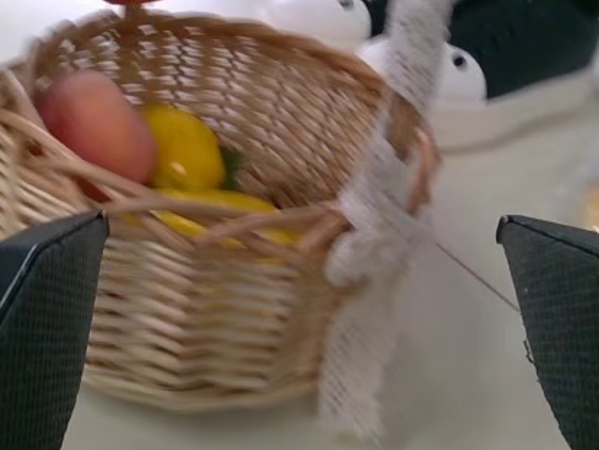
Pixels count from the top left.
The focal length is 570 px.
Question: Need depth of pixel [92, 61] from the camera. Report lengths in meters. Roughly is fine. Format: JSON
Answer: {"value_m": 0.29}

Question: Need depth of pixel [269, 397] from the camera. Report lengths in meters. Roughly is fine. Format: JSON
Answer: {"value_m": 0.23}

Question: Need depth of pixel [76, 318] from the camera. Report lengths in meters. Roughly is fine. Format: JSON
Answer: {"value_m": 0.08}

